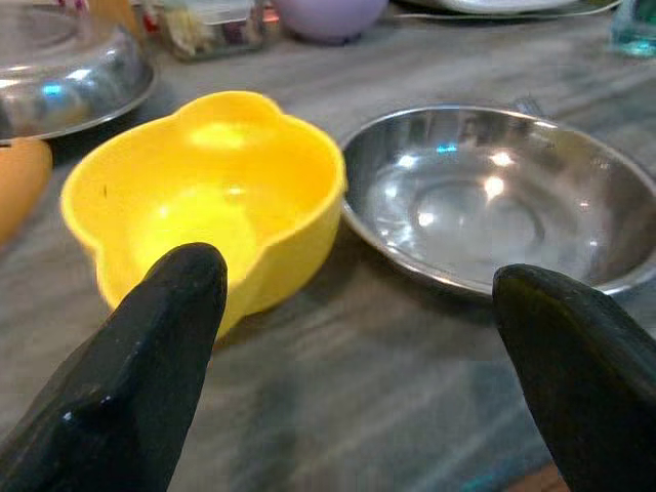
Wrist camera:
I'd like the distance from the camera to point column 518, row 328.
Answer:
90 mm
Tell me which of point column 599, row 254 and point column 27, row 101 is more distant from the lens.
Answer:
point column 27, row 101
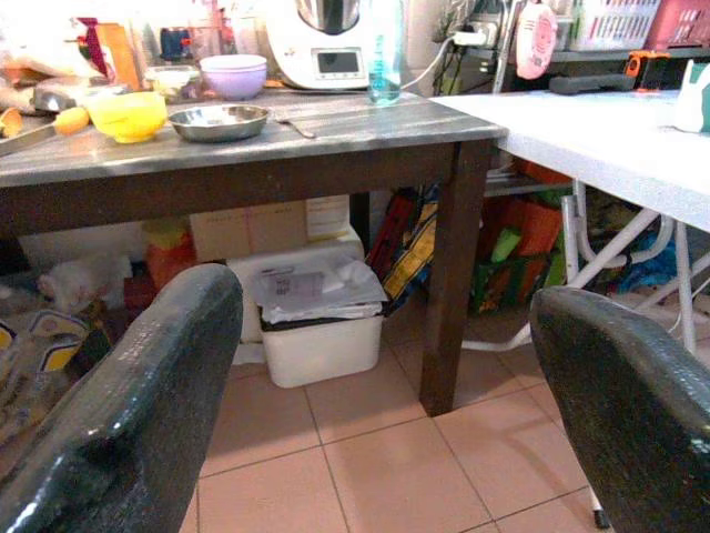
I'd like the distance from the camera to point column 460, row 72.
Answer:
1226 mm
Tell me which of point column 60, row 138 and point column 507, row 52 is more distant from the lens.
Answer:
point column 507, row 52
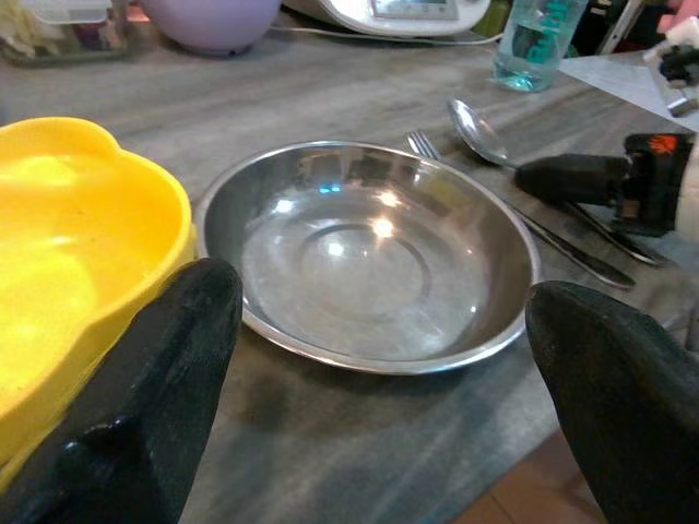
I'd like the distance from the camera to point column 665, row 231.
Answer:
250 mm
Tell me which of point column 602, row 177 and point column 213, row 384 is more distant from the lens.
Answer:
point column 602, row 177
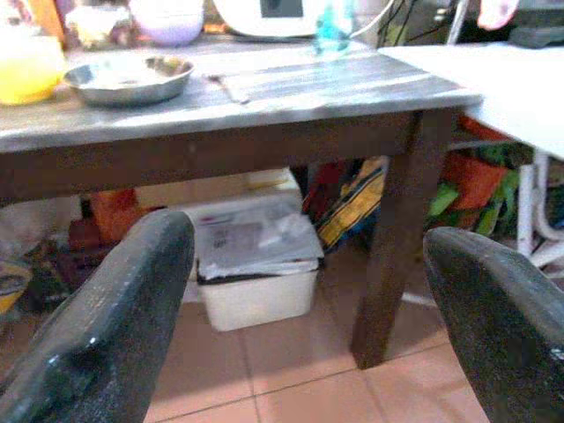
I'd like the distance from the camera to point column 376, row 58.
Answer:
637 mm
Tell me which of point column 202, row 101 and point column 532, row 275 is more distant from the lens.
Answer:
point column 202, row 101
